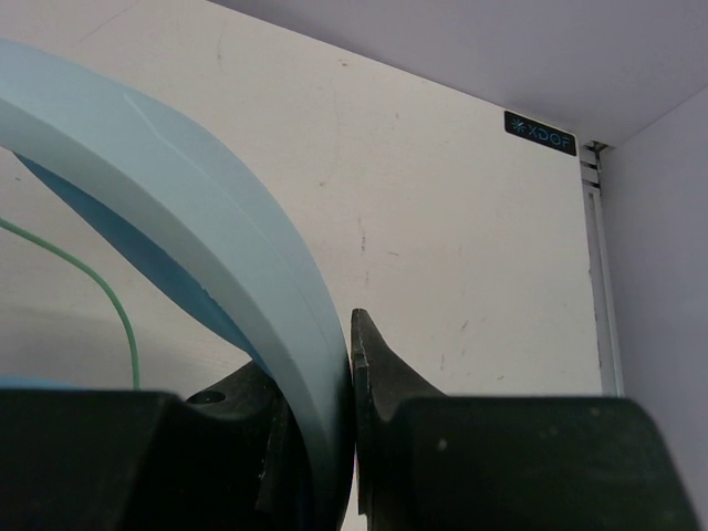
How much farther away does the small dark label at column 538, row 132 sit than pixel column 362, row 133?
A: 30.4 centimeters
B: 9.0 centimeters
C: 16.6 centimeters
B
Could you tell me how far apart the small dark label at column 538, row 132 and pixel column 169, row 375 really are?
A: 110.8 centimeters
B: 50.3 centimeters
C: 74.7 centimeters
B
How far is pixel column 309, row 25 from pixel column 220, row 43?
A: 10.1 centimeters
B: 5.5 centimeters
A
Is pixel column 645, row 394 farther from the camera than pixel column 43, row 294?
A: Yes
B: No
A
From the viewpoint of this shot, is pixel column 467, row 240 under 20 centimeters away?
A: No
B: Yes
A
